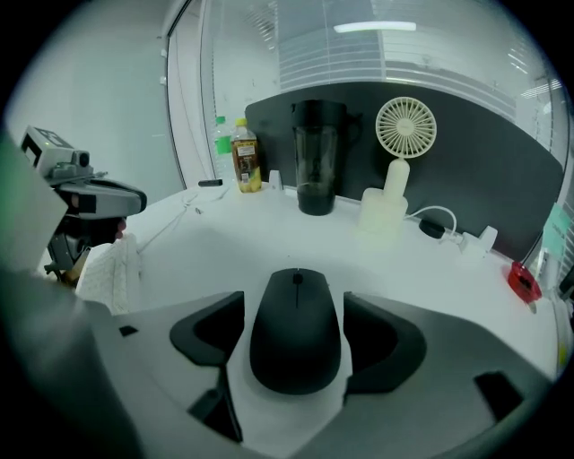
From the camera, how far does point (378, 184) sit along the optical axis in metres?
0.23

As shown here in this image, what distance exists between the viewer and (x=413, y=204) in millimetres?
205

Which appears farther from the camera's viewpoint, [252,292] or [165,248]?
[165,248]

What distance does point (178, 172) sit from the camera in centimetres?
82.8

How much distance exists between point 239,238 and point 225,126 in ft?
1.28

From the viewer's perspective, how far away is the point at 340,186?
11.08 inches

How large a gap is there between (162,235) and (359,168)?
430mm

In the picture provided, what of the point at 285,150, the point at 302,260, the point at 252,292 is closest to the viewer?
the point at 252,292

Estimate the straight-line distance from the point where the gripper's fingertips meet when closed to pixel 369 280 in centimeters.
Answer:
10.5

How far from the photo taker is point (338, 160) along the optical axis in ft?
0.70

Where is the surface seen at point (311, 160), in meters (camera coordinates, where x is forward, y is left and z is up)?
(0.209, -0.036, 0.111)

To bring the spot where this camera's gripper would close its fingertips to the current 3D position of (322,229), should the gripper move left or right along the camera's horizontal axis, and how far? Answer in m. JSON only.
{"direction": "right", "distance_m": 0.062}

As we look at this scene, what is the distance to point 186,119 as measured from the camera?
0.54m

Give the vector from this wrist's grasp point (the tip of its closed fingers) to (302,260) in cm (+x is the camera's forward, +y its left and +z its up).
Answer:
(6.5, -2.4, 1.2)

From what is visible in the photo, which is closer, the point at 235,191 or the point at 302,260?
the point at 302,260

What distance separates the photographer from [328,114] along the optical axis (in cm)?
15.7

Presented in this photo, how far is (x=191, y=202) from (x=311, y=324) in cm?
45.4

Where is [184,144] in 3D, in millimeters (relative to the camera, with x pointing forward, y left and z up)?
(649, 665, 529)

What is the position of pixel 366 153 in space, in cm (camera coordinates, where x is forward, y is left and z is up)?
(21.6, -14.4, 14.0)

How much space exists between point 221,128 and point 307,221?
40.8 centimetres

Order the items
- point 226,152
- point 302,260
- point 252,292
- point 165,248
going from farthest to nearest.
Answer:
point 226,152 > point 165,248 > point 302,260 > point 252,292

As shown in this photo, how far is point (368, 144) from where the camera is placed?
0.21 meters

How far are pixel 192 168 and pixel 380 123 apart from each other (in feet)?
3.22

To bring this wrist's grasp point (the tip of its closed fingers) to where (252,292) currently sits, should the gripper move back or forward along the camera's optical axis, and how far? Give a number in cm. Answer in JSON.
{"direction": "forward", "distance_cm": 2.9}

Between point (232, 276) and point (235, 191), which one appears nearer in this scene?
point (232, 276)

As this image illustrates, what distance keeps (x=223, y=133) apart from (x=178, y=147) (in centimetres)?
68.9

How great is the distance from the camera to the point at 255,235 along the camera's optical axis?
0.718ft
